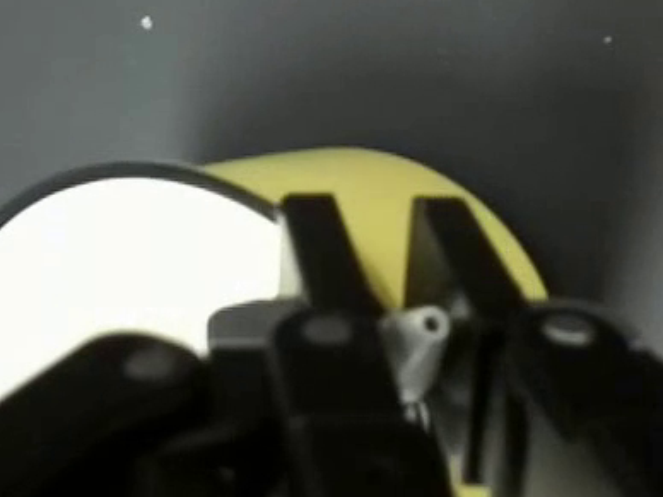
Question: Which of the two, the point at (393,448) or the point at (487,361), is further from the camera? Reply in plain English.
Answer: That's the point at (487,361).

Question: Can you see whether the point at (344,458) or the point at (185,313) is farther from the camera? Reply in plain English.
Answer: The point at (185,313), I'd say.

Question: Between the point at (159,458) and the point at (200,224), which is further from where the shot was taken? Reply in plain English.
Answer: That would be the point at (200,224).

